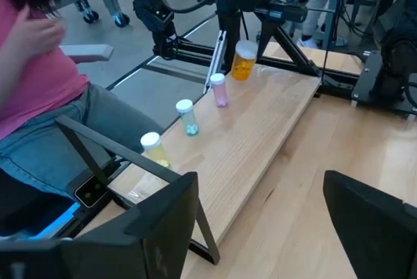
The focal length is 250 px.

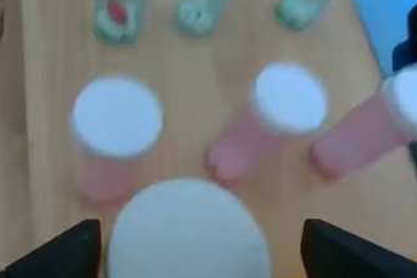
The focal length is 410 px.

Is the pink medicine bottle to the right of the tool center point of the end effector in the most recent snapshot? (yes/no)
yes
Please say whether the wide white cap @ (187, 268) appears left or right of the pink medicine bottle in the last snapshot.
left
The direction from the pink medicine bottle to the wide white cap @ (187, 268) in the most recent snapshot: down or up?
down
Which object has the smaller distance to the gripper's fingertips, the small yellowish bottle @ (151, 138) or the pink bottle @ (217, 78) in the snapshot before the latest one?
small yellowish bottle
